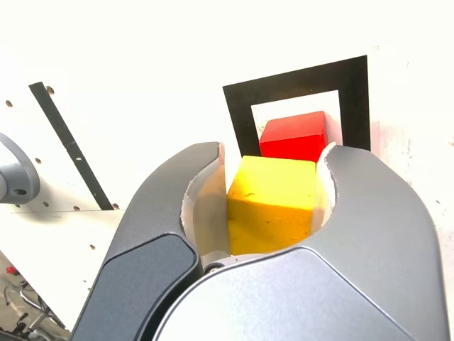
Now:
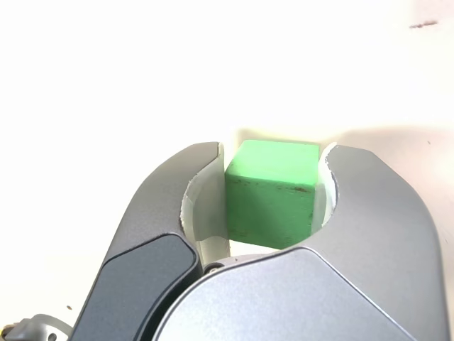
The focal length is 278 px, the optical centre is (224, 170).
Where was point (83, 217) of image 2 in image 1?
out of view
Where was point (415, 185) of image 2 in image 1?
out of view
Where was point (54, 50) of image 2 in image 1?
out of view
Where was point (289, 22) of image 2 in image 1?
out of view
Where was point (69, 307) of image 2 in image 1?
[8, 105]
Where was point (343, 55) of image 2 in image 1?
out of view
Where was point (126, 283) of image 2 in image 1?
on the gripper
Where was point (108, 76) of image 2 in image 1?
out of view
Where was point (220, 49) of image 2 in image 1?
out of view
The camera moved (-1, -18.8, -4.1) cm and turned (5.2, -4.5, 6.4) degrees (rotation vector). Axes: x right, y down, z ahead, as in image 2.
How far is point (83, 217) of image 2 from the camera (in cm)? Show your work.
Same point in image 1: out of view, so can't triangulate
Depth ≈ 24.8 cm
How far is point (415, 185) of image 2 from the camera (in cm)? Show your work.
Same point in image 1: out of view, so can't triangulate
Depth ≈ 14.6 cm
